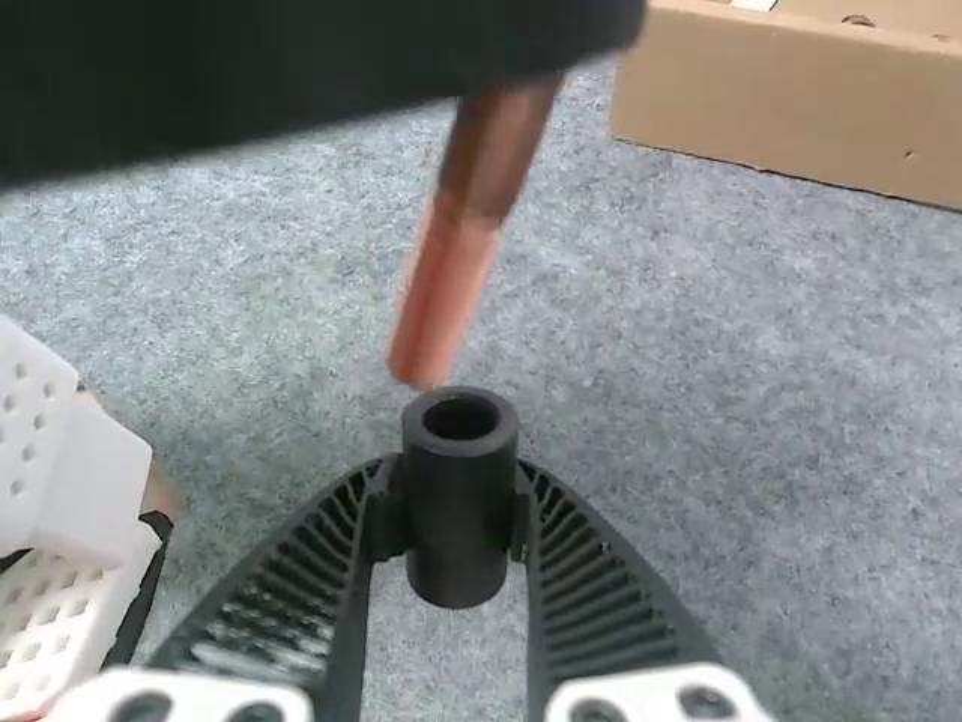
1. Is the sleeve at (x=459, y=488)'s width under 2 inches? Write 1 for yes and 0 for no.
1
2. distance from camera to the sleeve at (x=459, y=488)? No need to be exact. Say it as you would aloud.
Four inches
